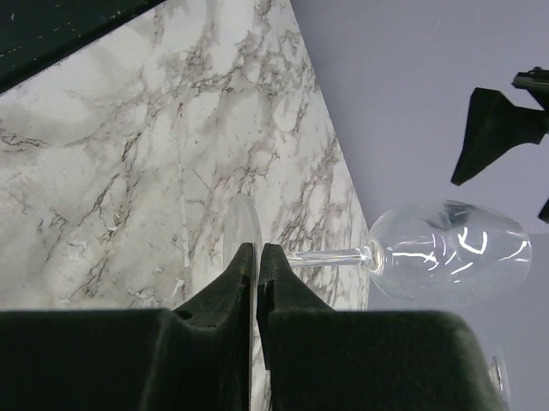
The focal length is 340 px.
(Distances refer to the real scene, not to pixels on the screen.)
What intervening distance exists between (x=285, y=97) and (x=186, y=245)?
0.975 ft

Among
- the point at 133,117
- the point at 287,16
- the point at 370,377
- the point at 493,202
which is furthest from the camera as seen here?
the point at 493,202

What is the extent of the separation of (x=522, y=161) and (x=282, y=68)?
1.727 ft

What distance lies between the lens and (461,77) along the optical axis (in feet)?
1.938

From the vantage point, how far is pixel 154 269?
0.858 ft

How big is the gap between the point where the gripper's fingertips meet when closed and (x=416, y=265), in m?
0.092

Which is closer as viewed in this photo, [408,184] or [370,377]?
[370,377]

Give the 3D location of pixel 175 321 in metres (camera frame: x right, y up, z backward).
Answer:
(-0.010, -0.012, -0.034)

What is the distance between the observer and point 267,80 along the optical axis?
0.451m

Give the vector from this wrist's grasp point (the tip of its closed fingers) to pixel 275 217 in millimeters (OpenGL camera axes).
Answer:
(6, 5, -291)

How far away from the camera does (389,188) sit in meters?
0.809

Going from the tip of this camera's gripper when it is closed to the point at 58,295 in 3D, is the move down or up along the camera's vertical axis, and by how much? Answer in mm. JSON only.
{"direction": "down", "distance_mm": 34}

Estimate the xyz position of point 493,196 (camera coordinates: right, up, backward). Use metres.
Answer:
(0.485, 0.024, -0.746)

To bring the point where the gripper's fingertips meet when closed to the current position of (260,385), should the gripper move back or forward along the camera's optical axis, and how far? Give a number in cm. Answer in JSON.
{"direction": "back", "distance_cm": 8.6}

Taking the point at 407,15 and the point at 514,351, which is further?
the point at 514,351

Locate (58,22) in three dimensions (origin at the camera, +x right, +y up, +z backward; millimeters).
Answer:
(-138, 117, -212)

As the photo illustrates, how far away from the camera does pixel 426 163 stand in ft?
2.401

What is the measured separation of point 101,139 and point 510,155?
735mm

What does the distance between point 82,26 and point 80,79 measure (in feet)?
0.126

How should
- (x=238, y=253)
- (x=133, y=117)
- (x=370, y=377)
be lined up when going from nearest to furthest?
1. (x=370, y=377)
2. (x=238, y=253)
3. (x=133, y=117)

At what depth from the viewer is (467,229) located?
19.0cm

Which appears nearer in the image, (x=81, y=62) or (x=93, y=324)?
(x=93, y=324)

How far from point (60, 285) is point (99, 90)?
5.24 inches

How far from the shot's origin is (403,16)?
1.805 ft

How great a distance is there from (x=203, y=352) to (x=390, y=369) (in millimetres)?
25

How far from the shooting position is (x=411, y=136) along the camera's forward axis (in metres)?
0.697

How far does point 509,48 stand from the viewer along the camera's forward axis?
1.775 ft
